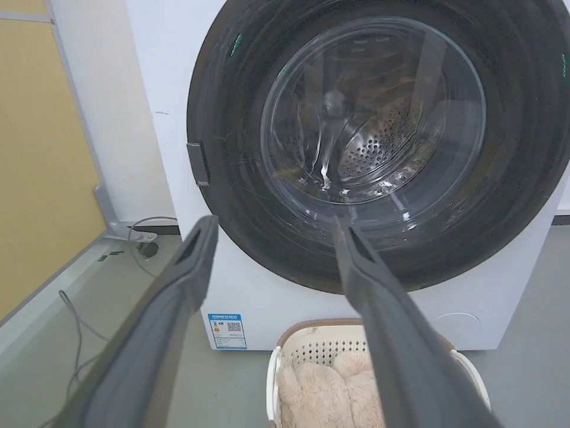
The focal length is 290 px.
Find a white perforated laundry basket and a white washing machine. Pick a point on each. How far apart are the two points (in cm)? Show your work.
White perforated laundry basket: at (322, 337), depth ≈ 54.7 cm
White washing machine: at (388, 113), depth ≈ 43.6 cm
Gap in the image plane ≈ 39.7 cm
Depth gap = 54.7 - 43.6 = 11.1 cm
Straight-line distance = √(gap in the image plane² + depth gap²) = √(39.7² + 11.1²) = 41.2 cm
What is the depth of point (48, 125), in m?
0.837
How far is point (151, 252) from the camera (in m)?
1.059
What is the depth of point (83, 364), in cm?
67.2
